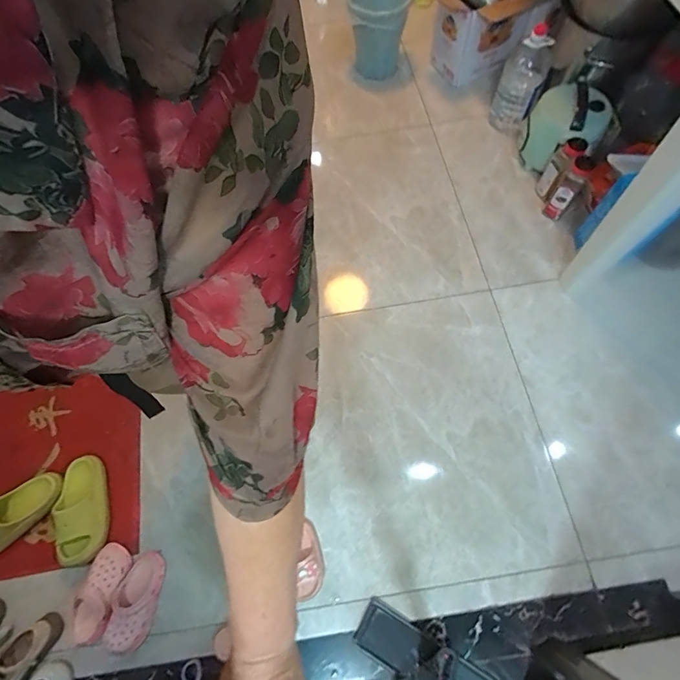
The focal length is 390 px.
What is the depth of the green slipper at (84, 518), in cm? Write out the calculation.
Edges: (76, 458), (86, 565)
True span across the view ≈ 28.9 cm
Span in pixels = √((86 - 76)² + (565 - 458)²) = 107 px
Depth = focal length · true span / span in pixels = 390 · 28.9 / 107 = 105.3 cm
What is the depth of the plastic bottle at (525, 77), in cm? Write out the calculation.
Edges: (546, 21), (499, 130)
True span across the view ≈ 41.4 cm
Span in pixels = √((546 - 499)² + (130 - 21)²) = 119 px
Depth = focal length · true span / span in pixels = 390 · 41.4 / 119 = 135.7 cm
